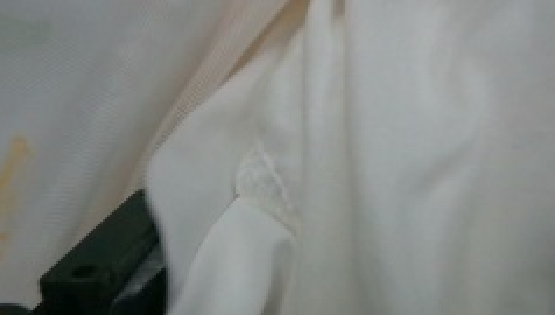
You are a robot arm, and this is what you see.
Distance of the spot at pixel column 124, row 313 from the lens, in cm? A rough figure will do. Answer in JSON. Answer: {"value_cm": 8}
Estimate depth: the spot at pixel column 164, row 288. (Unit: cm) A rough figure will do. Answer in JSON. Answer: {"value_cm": 9}
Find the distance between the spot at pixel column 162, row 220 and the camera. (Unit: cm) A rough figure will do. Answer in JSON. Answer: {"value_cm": 10}
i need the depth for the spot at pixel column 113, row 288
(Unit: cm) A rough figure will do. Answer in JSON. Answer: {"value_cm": 8}
